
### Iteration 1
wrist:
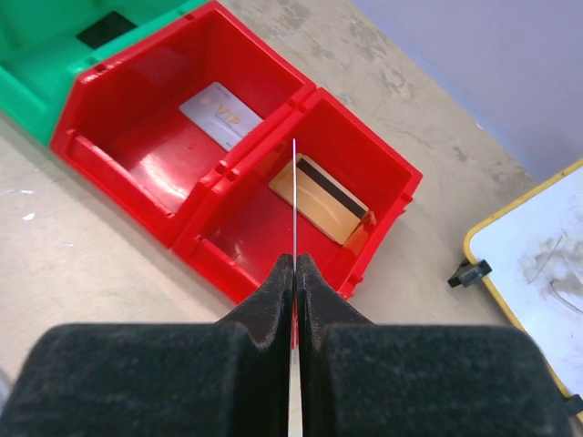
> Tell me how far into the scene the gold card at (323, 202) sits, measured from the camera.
351mm
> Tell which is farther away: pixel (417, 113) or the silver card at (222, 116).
pixel (417, 113)

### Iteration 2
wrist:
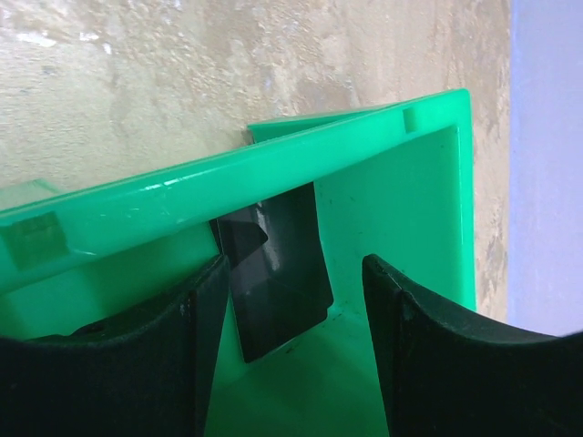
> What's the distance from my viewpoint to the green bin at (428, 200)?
132mm
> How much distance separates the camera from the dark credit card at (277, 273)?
167mm
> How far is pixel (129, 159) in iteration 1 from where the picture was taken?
309mm
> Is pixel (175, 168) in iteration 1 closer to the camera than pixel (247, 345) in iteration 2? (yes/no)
no
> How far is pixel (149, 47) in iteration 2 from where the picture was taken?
127mm
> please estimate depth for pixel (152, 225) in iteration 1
265mm
